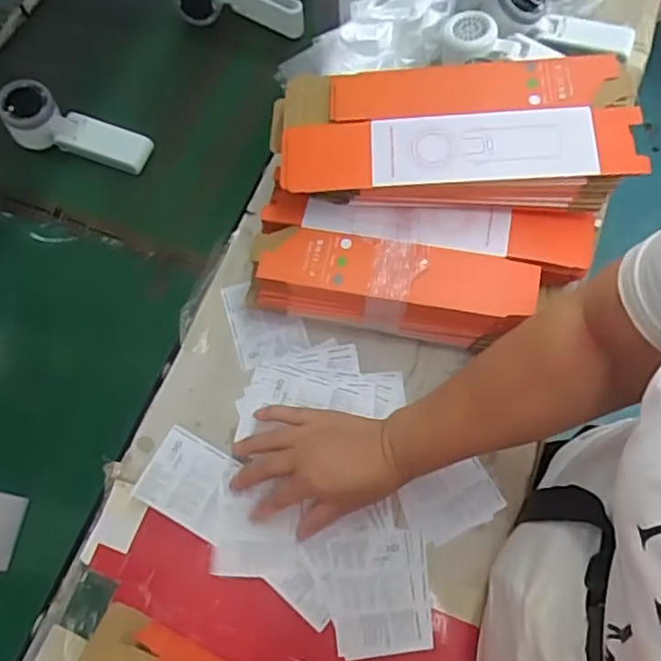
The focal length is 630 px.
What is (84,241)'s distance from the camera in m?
0.660

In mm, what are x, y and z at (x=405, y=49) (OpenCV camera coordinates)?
(80, -302, 674)

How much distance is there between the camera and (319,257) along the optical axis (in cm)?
53.3

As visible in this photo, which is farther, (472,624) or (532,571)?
(472,624)

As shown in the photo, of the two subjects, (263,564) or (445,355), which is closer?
(263,564)

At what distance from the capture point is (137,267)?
66.3 centimetres

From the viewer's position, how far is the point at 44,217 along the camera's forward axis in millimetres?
678

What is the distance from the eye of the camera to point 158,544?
1.768 ft

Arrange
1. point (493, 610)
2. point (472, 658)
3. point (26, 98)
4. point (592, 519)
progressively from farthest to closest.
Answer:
point (26, 98), point (472, 658), point (493, 610), point (592, 519)

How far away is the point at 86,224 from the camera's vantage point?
2.224 feet

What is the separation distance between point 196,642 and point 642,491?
1.341 ft

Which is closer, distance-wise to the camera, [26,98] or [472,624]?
[472,624]

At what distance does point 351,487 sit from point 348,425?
0.052 metres

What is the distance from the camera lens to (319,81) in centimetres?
55.1

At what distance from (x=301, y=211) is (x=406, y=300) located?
11.5 cm

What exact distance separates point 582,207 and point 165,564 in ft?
1.501

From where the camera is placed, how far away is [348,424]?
1.704ft

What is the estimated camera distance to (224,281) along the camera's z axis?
0.620 meters

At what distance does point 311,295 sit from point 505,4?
0.380 metres

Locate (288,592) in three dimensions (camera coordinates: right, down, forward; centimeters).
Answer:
(-3.5, 21.7, 52.3)

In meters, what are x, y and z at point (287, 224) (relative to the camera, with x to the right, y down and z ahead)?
(-0.037, -0.091, 0.543)

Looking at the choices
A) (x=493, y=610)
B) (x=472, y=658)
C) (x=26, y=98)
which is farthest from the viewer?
(x=26, y=98)

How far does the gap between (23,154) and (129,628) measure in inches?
20.96
